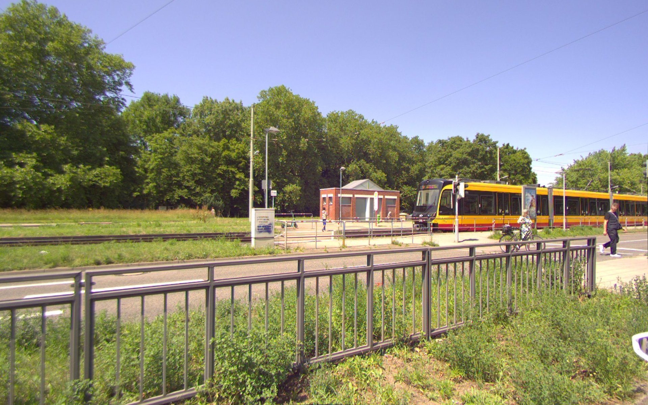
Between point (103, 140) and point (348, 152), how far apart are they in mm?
45887

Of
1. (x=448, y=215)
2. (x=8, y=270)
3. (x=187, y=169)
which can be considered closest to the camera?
(x=8, y=270)

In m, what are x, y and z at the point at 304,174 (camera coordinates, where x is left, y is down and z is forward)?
(3.93, -5.29, 59.87)

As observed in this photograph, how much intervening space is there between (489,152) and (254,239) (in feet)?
193

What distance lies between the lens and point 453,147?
66.0 metres

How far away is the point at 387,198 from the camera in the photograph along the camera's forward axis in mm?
36701

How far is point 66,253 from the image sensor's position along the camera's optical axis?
8.66 m

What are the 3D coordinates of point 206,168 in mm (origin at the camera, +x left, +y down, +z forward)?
(18147, -5231, 50111)

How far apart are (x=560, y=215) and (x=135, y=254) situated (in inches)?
1215

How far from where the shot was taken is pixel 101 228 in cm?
1716

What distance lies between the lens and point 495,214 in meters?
23.0

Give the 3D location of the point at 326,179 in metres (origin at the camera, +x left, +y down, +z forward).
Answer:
(-0.04, -5.05, 69.03)

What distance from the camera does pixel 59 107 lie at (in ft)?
121

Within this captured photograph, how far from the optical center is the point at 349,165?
66.7 metres

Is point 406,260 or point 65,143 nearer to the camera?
point 406,260

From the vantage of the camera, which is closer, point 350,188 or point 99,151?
point 350,188

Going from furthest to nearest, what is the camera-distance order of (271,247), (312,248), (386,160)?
(386,160) > (312,248) > (271,247)

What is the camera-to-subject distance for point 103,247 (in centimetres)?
979

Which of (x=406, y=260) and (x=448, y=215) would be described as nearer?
(x=406, y=260)

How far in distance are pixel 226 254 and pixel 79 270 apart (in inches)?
146

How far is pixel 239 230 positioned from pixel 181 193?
33.3 meters

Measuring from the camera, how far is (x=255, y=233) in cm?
1152

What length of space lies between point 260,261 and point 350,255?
3058mm
